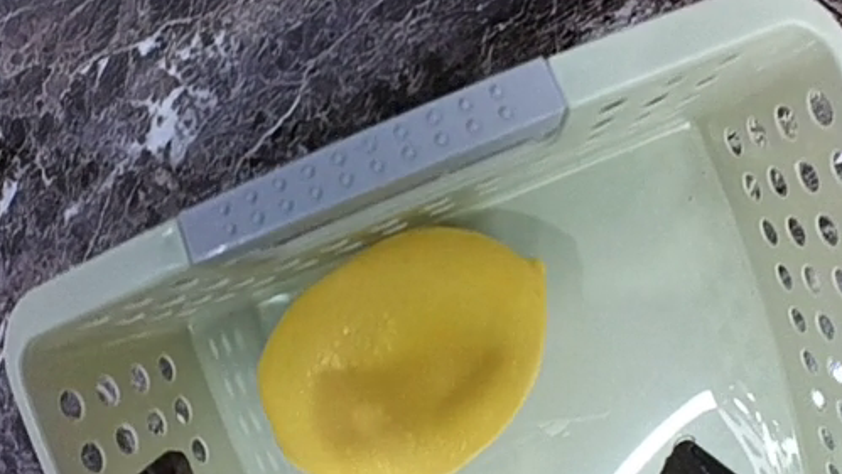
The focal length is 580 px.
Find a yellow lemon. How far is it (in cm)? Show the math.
Position in the image: (402, 360)
Edges: (292, 305), (517, 411)
Apparent size = sqrt((517 - 292)^2 + (411 - 305)^2) = 249 px
Actual size: about 6.4 cm
Distance from the camera = focal length * actual size / apparent size = 580 * 6.4 / 249 = 14.9 cm
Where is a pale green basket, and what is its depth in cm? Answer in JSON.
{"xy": [837, 211], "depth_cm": 11.4}
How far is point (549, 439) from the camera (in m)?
0.17
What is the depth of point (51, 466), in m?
0.11
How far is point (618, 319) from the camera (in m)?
0.17
